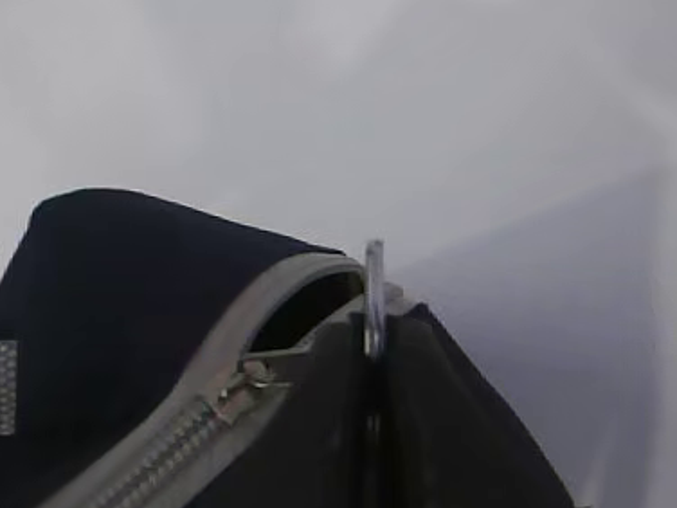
Out of point <267, 51> and point <503, 254>, which is closer in?
Answer: point <503, 254>
Depth of point <649, 20> from the viewer?
Answer: 38.5 centimeters
What depth does the camera see point <330, 211> at?
Answer: 41.4 centimeters
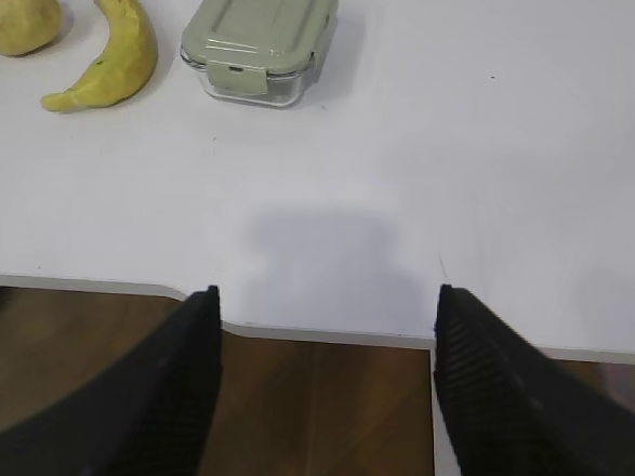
Out of point <16, 17> and point <402, 420>, which is closer in?
Answer: point <16, 17>
Depth of point <234, 464> from the viewer?
Answer: 106.8 centimeters
What depth does the camera see point <400, 108> at?
Answer: 44.7 centimeters
